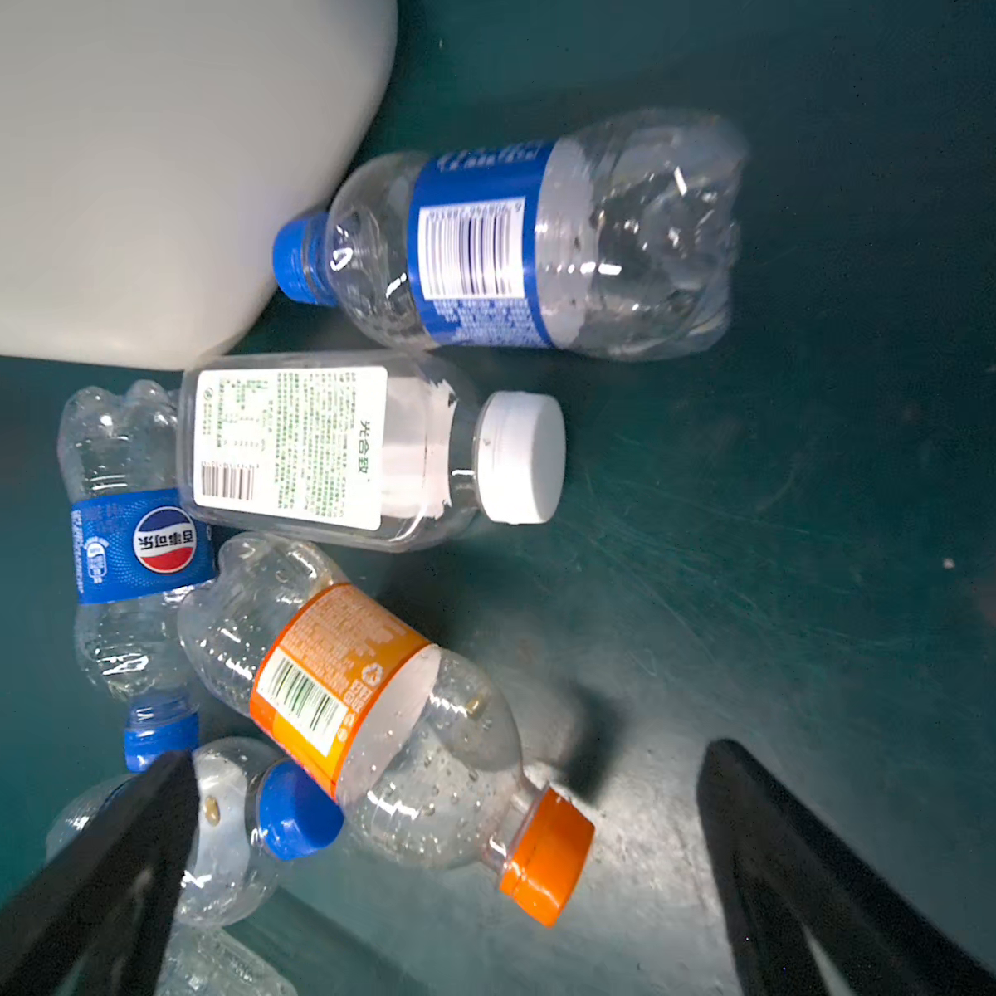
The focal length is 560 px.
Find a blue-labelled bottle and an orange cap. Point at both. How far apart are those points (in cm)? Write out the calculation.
Blue-labelled bottle: pixel (570, 243), depth ≈ 14.5 cm
Orange cap: pixel (543, 869), depth ≈ 15.7 cm
Offset across the image ≈ 16.1 cm
Depth offset = 15.7 - 14.5 = 1.2 cm
Distance = sqrt(offset across the image^2 + depth offset^2) = sqrt(16.1^2 + 1.2^2) = 16.1 cm
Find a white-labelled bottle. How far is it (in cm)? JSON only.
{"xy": [333, 447], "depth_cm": 20.1}
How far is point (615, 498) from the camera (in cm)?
19.3
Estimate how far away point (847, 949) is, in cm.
6.1
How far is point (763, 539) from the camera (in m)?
0.172
